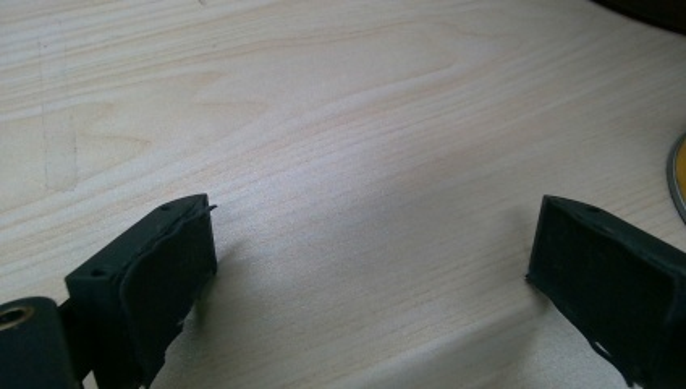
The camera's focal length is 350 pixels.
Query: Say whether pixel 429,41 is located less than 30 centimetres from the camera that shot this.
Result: yes
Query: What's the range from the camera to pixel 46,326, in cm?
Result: I'd estimate 5.0 centimetres.
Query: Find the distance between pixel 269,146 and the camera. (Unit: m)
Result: The camera is 0.117 metres from pixel 269,146.
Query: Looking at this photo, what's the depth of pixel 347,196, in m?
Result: Estimated at 0.108 metres.
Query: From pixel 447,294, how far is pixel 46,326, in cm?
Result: That's roughly 8.5 centimetres.
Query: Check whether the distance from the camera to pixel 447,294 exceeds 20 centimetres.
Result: no
